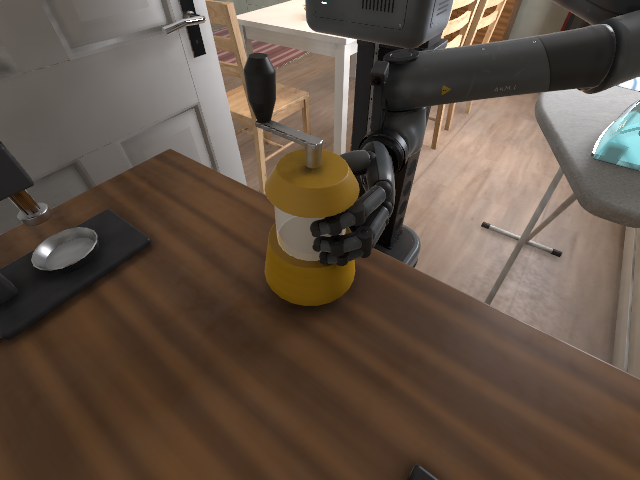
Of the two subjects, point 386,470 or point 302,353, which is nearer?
point 386,470

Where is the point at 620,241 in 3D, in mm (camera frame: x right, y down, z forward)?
(1544, 8, 1616)

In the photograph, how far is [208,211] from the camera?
20.57 inches

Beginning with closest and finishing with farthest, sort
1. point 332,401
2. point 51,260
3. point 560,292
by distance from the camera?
1. point 332,401
2. point 51,260
3. point 560,292

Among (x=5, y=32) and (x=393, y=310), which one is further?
(x=5, y=32)

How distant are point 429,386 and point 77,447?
13.59 inches

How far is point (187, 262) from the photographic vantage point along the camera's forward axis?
44.8cm

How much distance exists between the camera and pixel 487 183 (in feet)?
6.460

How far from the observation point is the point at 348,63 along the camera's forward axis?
5.631 feet

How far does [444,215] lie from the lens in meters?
1.773

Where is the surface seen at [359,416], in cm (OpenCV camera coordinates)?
(3.9, 17.3, 30.9)

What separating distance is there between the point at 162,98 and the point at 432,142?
1.878 m

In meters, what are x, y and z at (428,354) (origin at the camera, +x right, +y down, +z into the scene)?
(0.121, 0.127, 0.350)

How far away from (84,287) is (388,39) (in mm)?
677

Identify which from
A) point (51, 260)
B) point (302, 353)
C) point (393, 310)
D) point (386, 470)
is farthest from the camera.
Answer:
point (51, 260)

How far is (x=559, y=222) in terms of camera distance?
171.9cm

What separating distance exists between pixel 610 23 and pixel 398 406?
0.486 metres

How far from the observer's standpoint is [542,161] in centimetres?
212.6

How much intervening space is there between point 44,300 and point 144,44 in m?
0.639

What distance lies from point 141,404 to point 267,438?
0.135 meters

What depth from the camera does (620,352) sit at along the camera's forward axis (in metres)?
1.172

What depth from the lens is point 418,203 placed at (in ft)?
6.062

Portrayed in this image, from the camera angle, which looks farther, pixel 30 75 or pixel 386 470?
pixel 30 75
